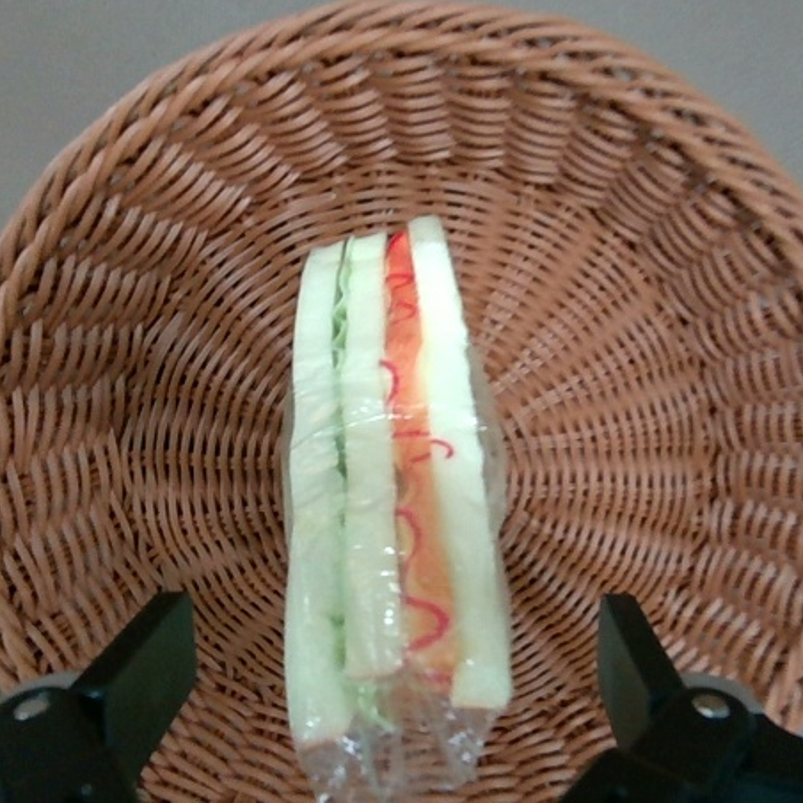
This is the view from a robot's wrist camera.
wrist-cam TCP alignment to the basket located at (679, 306): Right by 0.09 meters / up by 0.07 meters.
the basket located at (679, 306) distance along gripper axis: 0.09 meters.
